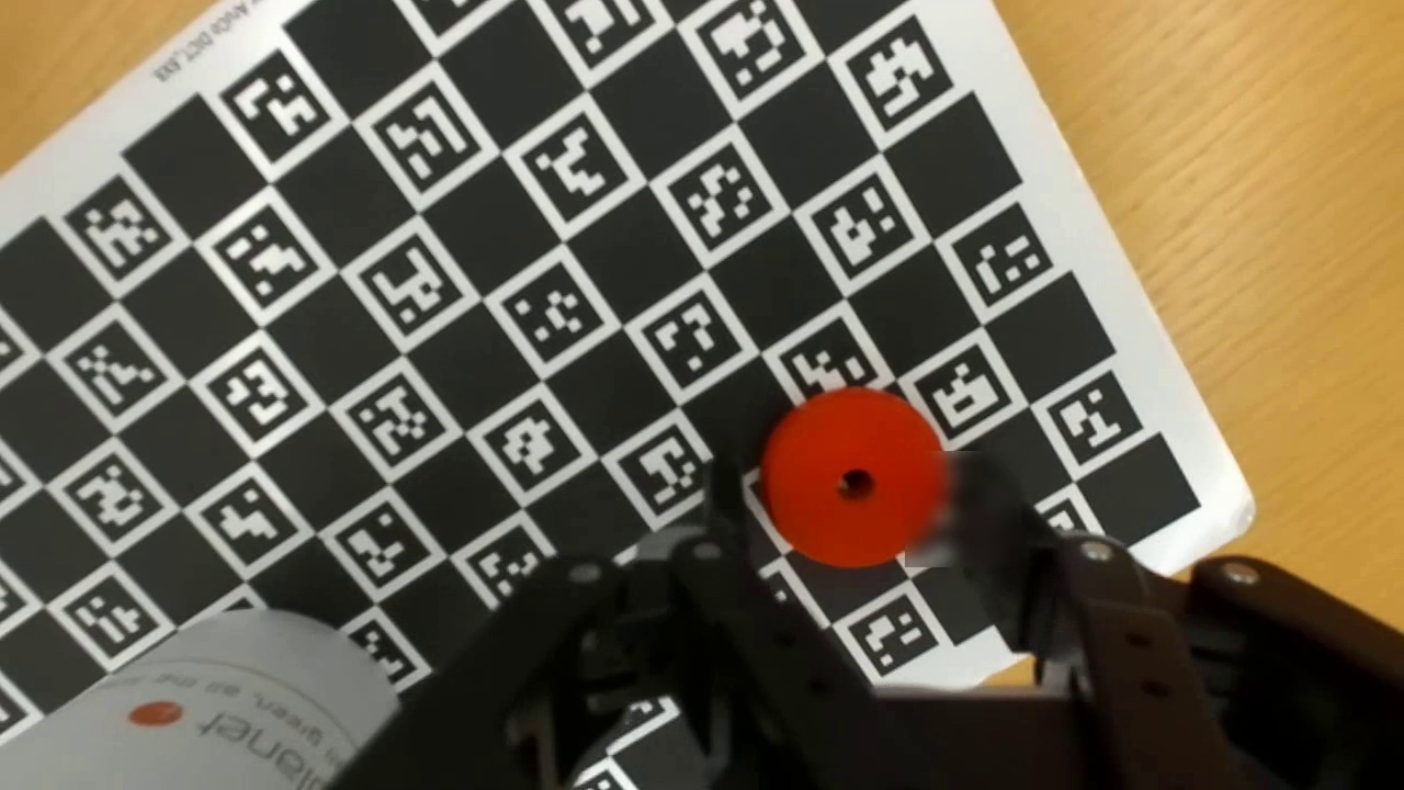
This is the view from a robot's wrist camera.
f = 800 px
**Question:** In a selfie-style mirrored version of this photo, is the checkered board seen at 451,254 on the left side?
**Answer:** no

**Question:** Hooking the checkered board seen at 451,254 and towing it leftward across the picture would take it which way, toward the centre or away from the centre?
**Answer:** away from the centre

